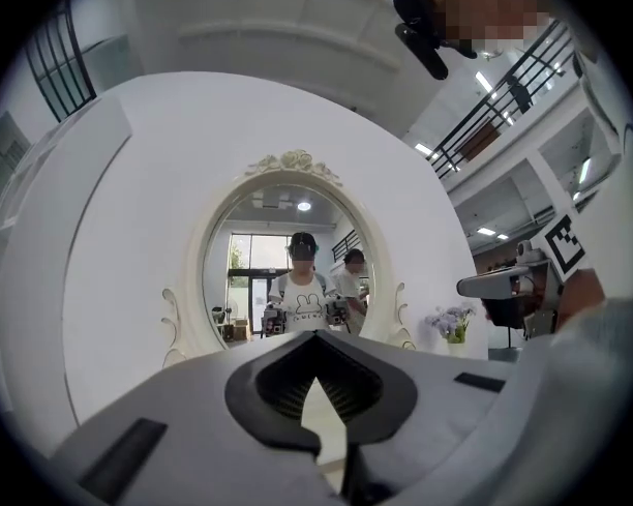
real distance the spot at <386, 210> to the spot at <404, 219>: 9.7 cm
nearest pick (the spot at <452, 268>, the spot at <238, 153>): the spot at <238, 153>
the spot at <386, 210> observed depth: 54.9 cm
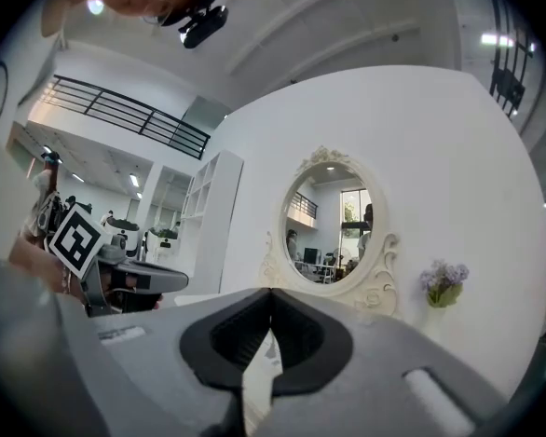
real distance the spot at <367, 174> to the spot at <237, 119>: 240.5 cm
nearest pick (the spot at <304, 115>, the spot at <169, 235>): the spot at <304, 115>
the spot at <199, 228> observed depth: 162.3 cm
